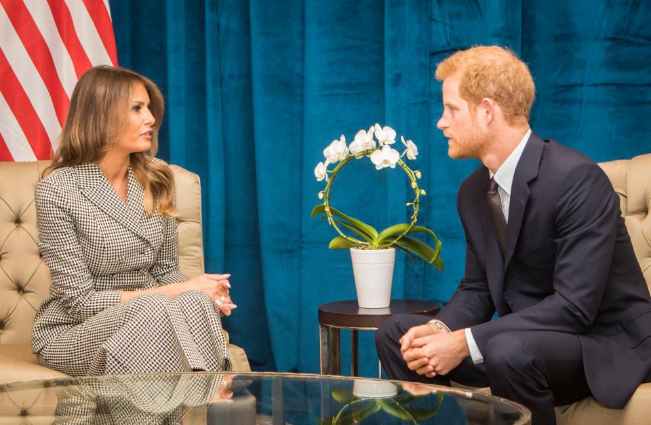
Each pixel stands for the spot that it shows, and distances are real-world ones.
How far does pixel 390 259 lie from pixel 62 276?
3.42 ft

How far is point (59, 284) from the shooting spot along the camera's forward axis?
429 centimetres

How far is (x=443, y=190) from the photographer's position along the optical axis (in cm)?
576

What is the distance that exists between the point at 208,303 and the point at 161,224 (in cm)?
54

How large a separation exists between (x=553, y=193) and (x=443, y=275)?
2088 mm

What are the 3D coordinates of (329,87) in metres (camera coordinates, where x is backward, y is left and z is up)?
(-6.04, -0.01, 0.48)

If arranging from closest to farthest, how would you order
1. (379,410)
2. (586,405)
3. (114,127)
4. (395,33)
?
(379,410) < (586,405) < (114,127) < (395,33)

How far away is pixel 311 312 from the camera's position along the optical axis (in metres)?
6.20

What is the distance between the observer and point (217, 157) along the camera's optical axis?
246 inches

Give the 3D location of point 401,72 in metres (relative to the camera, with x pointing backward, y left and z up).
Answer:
(-5.71, -0.28, 0.51)

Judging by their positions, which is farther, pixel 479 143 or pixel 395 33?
pixel 395 33

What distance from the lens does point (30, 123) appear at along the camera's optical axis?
6.04 metres

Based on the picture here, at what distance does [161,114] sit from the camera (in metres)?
4.99

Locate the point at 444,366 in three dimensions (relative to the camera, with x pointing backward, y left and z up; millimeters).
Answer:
(-3686, -280, -362)

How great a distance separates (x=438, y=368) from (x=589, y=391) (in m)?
0.36

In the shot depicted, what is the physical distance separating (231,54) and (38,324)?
2179mm

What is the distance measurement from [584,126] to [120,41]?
7.29ft

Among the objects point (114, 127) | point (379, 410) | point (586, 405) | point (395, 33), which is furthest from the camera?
point (395, 33)

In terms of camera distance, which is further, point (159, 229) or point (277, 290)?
point (277, 290)

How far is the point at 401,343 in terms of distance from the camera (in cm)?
379

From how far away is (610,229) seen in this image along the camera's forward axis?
360 centimetres

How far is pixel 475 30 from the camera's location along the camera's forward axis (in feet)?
18.4

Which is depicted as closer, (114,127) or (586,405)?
(586,405)
